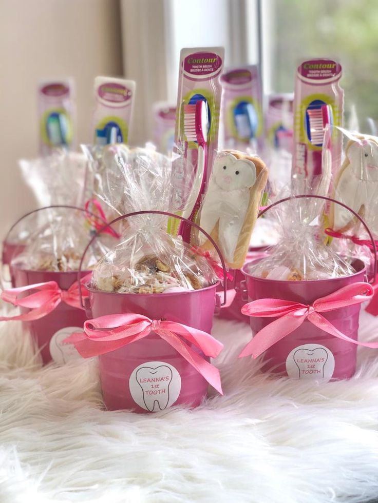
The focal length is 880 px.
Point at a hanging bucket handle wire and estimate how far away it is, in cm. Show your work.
Location: (167, 215)
Opposite edges: (92, 237), (220, 250)
Apparent size = sqrt((220 - 92)^2 + (250 - 237)^2) = 129 px
True size: about 10.9 cm
Distance from the camera = focal length * true size / apparent size = 880 * 10.9 / 129 = 74.4 cm
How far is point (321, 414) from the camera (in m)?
0.735
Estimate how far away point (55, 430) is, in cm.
73.0
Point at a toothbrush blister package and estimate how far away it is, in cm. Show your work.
Location: (195, 125)
Opposite edges: (186, 241), (203, 48)
Apparent size = sqrt((203 - 186)^2 + (241 - 48)^2) = 194 px
True size: about 17.8 cm
Distance from the camera = focal length * true size / apparent size = 880 * 17.8 / 194 = 80.7 cm
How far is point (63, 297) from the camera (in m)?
0.850
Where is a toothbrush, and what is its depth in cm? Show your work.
Location: (201, 175)
Opposite edges: (188, 241), (200, 100)
Apparent size = sqrt((200 - 188)^2 + (241 - 100)^2) = 142 px
True size: about 12.9 cm
Distance from the camera = focal length * true size / apparent size = 880 * 12.9 / 142 = 79.9 cm
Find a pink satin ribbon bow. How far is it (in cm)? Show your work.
Location: (139, 329)
Opposite edges: (71, 334), (219, 352)
Apparent size = sqrt((219 - 71)^2 + (352 - 334)^2) = 149 px
True size: about 12.4 cm
Distance from the camera = focal length * true size / apparent size = 880 * 12.4 / 149 = 73.2 cm
